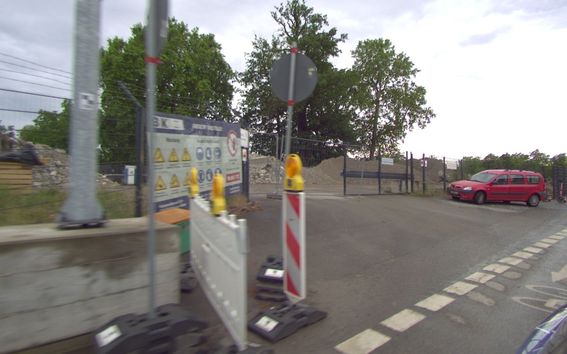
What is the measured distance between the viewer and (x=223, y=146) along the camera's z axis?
7.42 meters

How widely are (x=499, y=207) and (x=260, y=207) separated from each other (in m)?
11.0

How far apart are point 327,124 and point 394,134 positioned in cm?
1191

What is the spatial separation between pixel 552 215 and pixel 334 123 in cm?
2798

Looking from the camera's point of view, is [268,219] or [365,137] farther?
[365,137]

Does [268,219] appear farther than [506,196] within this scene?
No

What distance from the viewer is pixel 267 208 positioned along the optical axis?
851cm

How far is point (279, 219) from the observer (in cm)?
759

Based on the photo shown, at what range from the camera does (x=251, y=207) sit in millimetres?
8273

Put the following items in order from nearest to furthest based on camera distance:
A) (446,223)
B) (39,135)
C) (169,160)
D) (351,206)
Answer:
(169,160) < (446,223) < (351,206) < (39,135)

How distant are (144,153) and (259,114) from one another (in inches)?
1595

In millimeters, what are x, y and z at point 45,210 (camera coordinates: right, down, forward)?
(-3975, 547, 5439)

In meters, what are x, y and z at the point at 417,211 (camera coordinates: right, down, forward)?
(4.46, 1.11, 10.54)

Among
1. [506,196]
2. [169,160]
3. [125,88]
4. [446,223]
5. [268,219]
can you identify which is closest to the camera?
[125,88]

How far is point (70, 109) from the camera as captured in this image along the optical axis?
2208 inches

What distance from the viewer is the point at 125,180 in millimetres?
5673

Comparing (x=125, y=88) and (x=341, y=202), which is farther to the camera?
(x=341, y=202)

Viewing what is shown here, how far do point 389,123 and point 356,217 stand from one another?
48350 mm

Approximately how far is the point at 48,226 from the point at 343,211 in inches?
289

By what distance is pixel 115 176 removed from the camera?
4634 mm

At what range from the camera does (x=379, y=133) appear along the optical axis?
48.3m

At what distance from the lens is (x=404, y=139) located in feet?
163

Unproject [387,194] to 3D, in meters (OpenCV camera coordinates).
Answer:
(4.81, 0.76, 14.68)
